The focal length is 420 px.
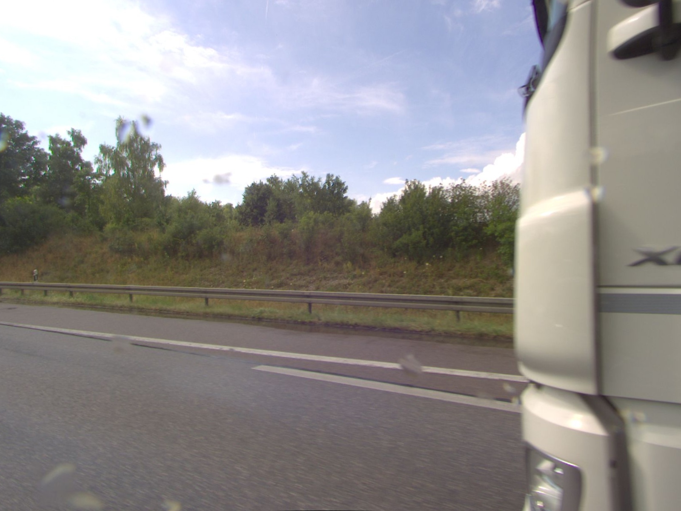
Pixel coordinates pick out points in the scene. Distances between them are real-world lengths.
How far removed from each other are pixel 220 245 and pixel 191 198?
2883 cm

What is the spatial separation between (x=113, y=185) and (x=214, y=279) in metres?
41.2

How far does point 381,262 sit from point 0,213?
112 feet

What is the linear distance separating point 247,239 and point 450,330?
17.3 metres

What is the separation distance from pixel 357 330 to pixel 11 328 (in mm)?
8308

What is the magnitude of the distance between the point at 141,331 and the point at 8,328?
3.65 m

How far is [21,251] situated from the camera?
30.5 meters

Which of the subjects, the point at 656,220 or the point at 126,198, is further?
the point at 126,198

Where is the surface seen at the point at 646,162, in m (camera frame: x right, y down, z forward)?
(0.73, -0.21, 1.04)

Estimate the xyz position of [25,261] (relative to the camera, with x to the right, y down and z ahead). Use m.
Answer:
(-22.73, 0.41, 29.22)

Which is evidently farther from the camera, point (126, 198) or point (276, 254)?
point (126, 198)

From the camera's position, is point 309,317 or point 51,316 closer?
point 309,317

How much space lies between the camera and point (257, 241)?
23.2m

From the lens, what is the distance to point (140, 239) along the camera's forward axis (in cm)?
2737

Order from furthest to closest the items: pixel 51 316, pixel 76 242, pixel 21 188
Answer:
pixel 21 188, pixel 76 242, pixel 51 316

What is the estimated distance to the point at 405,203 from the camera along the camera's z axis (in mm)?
19634

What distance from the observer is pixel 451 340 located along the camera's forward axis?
8841mm

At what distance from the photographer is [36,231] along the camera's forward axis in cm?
3100

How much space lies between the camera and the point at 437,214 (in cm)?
1763

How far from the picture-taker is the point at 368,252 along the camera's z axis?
62.8 ft

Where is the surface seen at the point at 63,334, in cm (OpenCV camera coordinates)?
(-603, 166, 882)

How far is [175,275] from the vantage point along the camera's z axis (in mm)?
22857

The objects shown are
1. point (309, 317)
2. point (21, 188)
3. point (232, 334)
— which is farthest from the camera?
point (21, 188)
